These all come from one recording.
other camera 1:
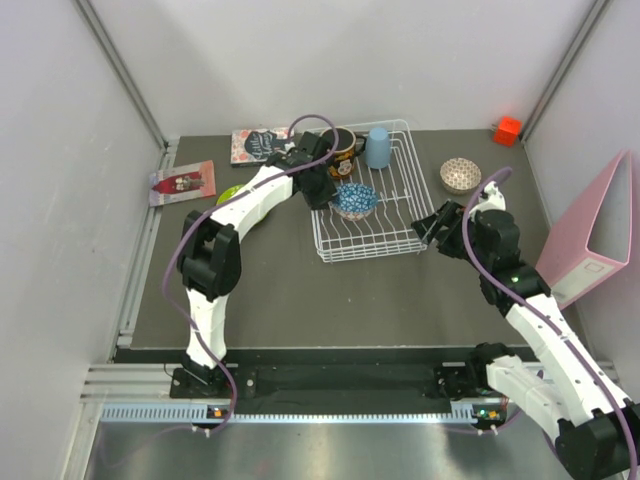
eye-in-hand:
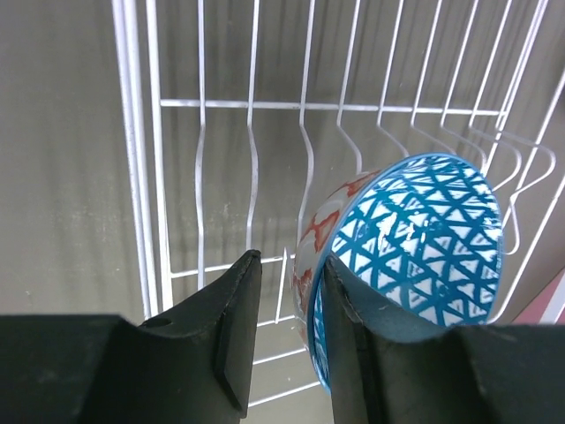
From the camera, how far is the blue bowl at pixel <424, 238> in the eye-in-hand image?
20.0 centimetres.
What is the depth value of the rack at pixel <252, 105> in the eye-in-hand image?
21.3 centimetres from the camera.
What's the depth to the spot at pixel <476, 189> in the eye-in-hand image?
Around 17.1 centimetres.
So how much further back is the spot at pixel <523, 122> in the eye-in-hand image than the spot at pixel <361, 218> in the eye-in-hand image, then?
The spot at pixel <523, 122> in the eye-in-hand image sits 13.1 centimetres further back.
